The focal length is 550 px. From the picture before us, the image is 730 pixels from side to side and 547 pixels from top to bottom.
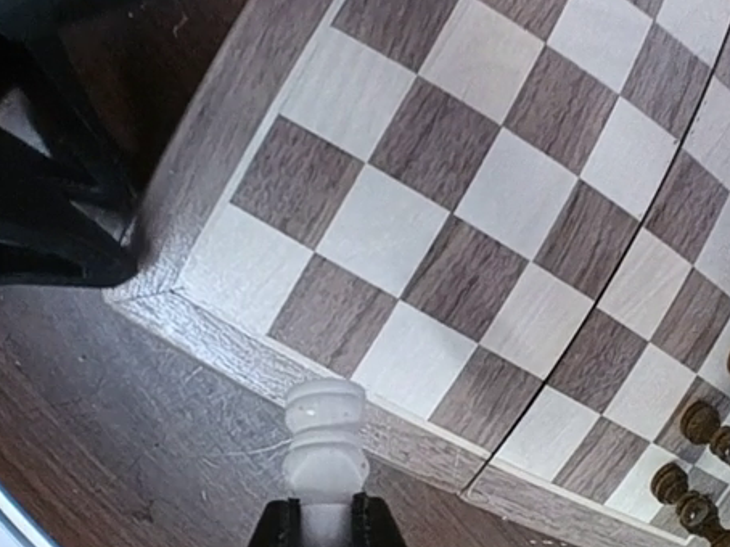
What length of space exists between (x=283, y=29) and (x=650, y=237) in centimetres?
13.6

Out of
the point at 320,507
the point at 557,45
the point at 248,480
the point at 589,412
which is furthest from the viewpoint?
the point at 248,480

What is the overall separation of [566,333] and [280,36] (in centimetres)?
13.0

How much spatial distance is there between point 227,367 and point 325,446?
80 millimetres

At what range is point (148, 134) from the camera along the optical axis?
177 mm

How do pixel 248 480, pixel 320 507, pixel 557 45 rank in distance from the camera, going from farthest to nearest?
pixel 248 480 → pixel 557 45 → pixel 320 507

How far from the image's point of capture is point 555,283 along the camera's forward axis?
16.8 centimetres

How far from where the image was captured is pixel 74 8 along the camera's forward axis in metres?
0.07

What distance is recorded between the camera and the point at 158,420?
200mm

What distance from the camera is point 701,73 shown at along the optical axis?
15.6cm

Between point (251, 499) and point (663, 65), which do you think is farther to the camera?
point (251, 499)

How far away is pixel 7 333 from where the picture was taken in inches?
7.48

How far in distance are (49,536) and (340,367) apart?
178 millimetres

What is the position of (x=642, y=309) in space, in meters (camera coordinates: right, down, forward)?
(0.096, 0.014, 0.172)

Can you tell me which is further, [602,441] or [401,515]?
[401,515]

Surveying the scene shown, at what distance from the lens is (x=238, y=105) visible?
6.02 inches

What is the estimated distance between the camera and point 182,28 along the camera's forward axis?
0.556ft

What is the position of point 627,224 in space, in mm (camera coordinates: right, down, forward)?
(87, -15, 166)

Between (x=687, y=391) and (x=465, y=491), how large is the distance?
92mm

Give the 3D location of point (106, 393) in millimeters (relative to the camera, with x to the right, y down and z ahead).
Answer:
(-101, 49, 197)

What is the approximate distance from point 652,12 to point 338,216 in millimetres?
126

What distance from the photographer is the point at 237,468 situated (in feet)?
0.68

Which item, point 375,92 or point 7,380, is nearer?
point 375,92
